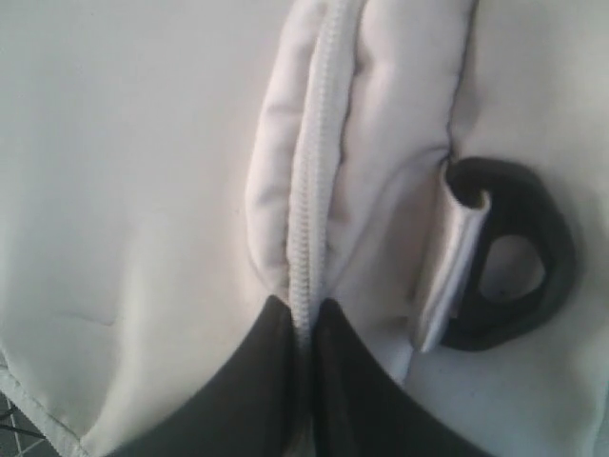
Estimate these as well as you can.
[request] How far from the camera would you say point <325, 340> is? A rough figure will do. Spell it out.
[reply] Nine centimetres.
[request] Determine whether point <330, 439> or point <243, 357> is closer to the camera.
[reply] Point <330, 439>.
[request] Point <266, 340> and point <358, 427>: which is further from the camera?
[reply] Point <266, 340>.
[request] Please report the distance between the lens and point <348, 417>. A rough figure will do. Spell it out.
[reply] Seven centimetres.
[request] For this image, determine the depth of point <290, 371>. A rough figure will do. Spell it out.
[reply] Nine centimetres.
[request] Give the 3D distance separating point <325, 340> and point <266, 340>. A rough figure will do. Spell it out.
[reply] One centimetre.
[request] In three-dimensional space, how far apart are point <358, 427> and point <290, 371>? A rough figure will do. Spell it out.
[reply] Three centimetres.
